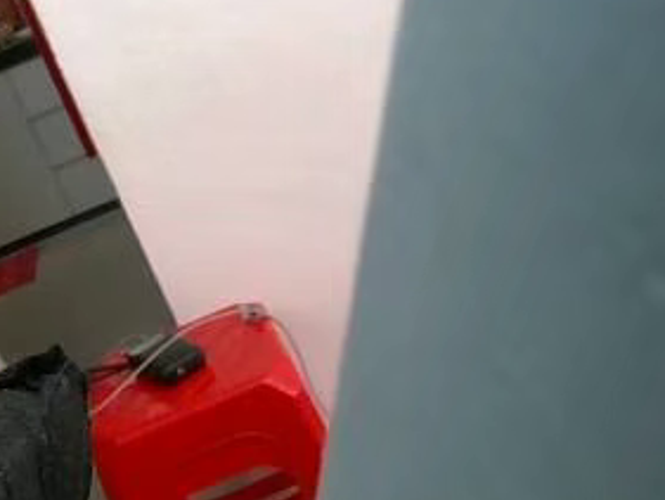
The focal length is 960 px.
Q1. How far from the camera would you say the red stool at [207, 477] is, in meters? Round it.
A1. 0.98

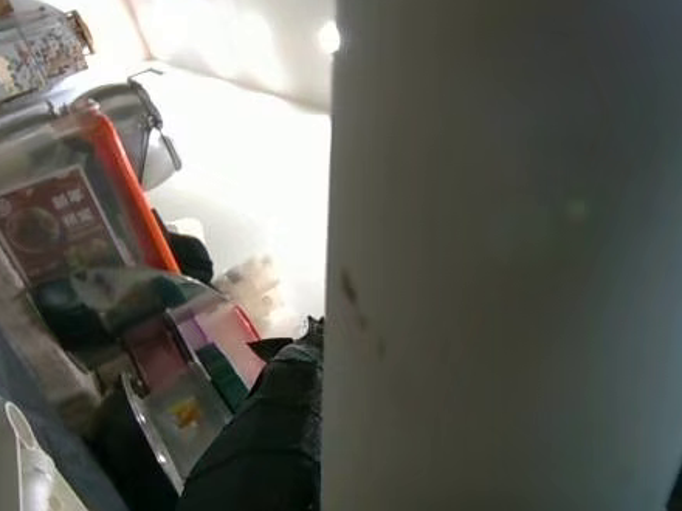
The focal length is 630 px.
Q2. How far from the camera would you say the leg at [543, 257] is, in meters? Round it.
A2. 0.05

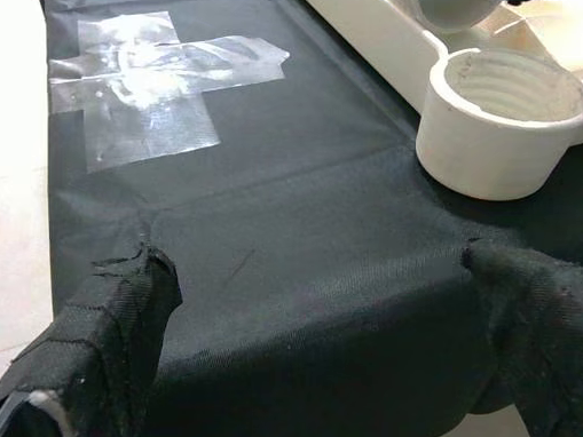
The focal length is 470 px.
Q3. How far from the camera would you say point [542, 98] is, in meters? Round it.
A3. 0.21

